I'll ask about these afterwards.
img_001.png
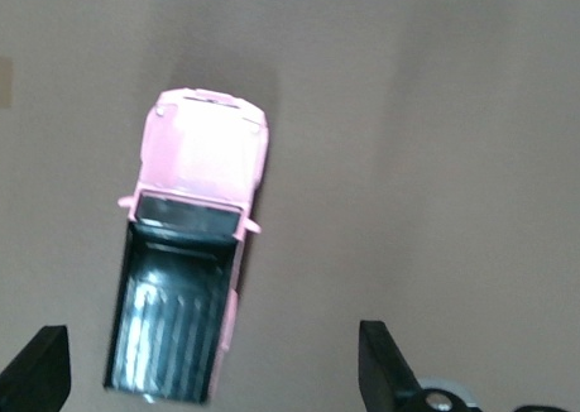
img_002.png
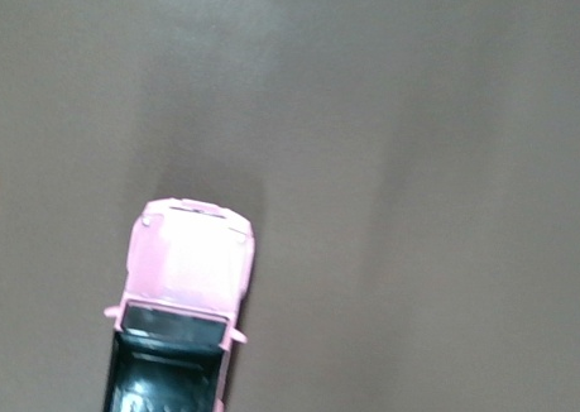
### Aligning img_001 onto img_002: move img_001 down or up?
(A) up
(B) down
(B)

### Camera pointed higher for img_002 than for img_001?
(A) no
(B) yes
(B)

